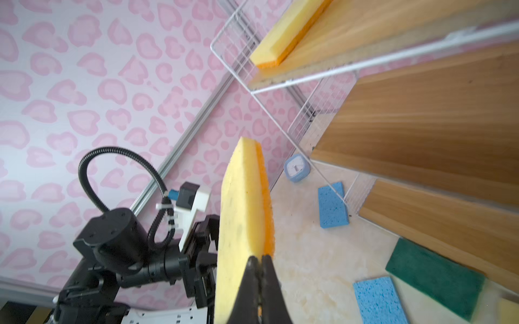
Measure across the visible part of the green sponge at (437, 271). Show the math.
Actual size ≈ 6.7 cm
Edge pixels: (427, 294), (445, 257)
Size in the image = √((445 - 427)² + (294 - 257)²) = 41 px
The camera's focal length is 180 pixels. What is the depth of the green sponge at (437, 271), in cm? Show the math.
Distance = focal length × actual size / size in the image = 180 × 6.7 / 41 = 29.4 cm
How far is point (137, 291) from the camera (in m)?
0.659
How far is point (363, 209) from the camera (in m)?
0.461
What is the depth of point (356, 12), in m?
0.145
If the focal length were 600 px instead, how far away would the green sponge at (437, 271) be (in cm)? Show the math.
Distance = focal length × actual size / size in the image = 600 × 6.7 / 41 = 98.0 cm
